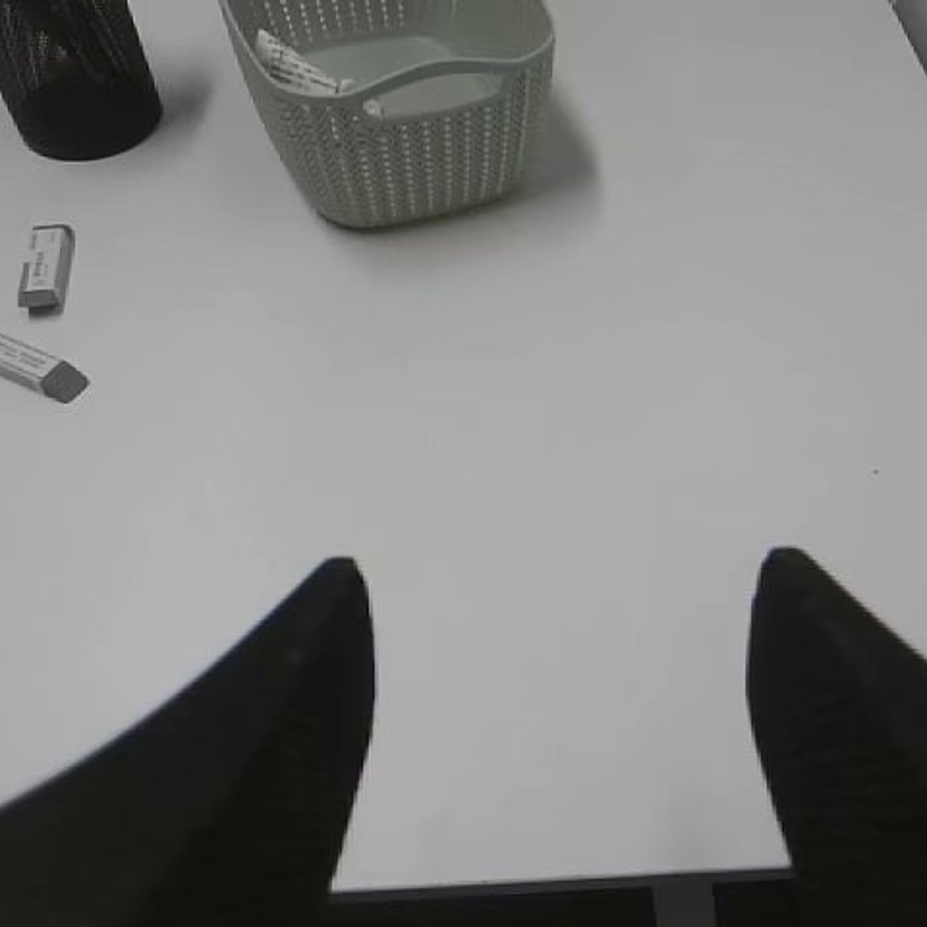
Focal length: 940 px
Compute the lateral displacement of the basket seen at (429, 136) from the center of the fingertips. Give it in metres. From here, 0.059 m to the left.
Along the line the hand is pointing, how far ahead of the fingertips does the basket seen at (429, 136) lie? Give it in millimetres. 367 mm ahead.
